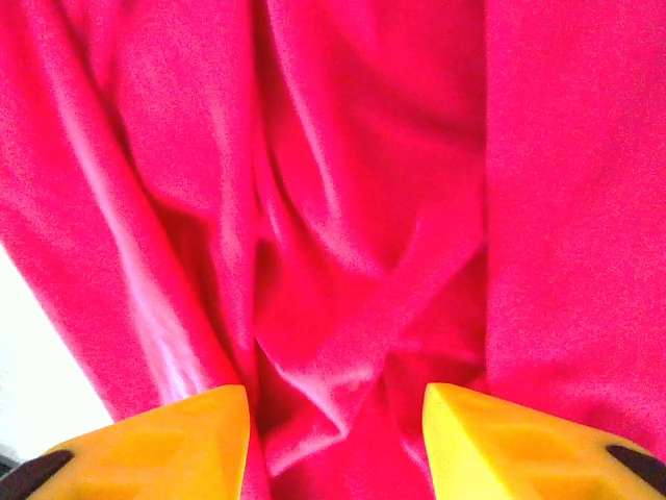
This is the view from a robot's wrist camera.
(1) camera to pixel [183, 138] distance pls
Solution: 11.5 cm.
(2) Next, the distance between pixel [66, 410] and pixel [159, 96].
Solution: 20.5 cm.
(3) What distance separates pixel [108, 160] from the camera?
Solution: 12.3 cm.
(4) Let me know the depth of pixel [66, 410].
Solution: 23.0 cm.
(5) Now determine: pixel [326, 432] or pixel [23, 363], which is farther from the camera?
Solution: Pixel [23, 363].
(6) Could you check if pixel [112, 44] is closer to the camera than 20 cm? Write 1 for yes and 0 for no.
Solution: 1
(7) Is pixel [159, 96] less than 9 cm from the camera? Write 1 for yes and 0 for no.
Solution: 0
